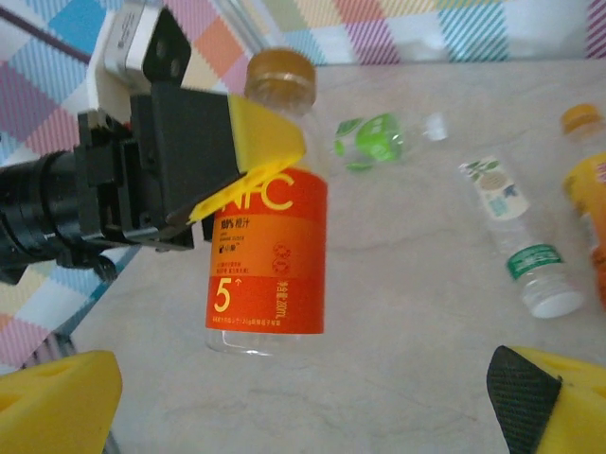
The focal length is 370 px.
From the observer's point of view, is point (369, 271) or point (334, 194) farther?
point (334, 194)

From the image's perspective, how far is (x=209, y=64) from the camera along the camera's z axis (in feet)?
2.545

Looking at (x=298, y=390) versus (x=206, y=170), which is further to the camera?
(x=298, y=390)

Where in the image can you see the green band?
(532, 263)

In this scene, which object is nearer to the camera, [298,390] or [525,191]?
[525,191]

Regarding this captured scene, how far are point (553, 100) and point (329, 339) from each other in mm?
374

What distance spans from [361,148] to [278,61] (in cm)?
29.9

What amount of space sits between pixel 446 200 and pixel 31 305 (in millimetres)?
734

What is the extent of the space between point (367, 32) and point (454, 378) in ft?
1.783

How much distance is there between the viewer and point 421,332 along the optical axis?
0.358 m

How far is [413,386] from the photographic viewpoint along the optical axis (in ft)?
1.097

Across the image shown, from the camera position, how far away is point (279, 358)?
421 millimetres

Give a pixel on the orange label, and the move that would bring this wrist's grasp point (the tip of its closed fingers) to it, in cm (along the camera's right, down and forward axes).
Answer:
[268,261], offset (-1.5, -2.1, 7.0)

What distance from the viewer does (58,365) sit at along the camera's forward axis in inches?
3.21

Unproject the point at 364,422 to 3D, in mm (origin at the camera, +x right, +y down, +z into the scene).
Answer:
(60, 178, 338)

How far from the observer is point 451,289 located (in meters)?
0.366

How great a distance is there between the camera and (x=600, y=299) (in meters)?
0.275

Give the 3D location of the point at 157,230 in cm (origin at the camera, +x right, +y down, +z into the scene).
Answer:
(-5.8, 0.1, 15.4)

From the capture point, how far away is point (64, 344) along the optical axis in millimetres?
686
